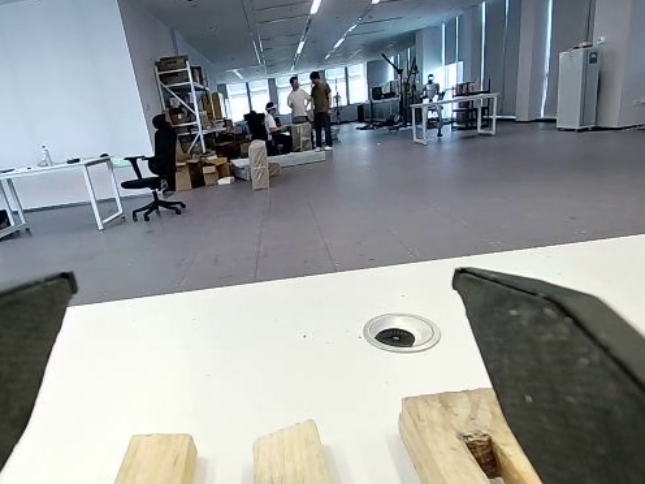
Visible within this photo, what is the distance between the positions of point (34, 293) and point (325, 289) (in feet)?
1.298

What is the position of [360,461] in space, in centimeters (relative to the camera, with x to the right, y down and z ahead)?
(2.2, 12.4, 21.5)

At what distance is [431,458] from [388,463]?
1.28 inches

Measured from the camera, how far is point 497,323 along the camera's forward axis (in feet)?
0.264

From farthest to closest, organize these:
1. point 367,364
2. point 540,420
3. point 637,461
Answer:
1. point 367,364
2. point 540,420
3. point 637,461

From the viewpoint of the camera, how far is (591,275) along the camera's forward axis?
0.433 meters

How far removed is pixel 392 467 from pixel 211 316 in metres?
0.271

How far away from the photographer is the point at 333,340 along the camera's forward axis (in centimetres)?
35.0

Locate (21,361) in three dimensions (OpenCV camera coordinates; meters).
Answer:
(-0.058, 0.023, 0.070)

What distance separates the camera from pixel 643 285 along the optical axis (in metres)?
0.398

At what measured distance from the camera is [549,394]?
6.7 centimetres

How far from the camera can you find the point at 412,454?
0.691 ft

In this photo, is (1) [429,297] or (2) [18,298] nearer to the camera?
(2) [18,298]

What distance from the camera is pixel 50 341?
8.1 centimetres

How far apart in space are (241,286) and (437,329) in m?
0.254

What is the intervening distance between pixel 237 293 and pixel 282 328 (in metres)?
0.120

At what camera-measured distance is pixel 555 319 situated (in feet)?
0.217

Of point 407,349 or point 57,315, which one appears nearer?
point 57,315

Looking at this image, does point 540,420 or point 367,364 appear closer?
point 540,420

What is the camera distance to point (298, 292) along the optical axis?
463 millimetres

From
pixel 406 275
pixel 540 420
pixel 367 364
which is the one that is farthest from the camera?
pixel 406 275

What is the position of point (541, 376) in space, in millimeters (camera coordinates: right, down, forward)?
(37, 23, 69)

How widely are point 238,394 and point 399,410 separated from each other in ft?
0.393
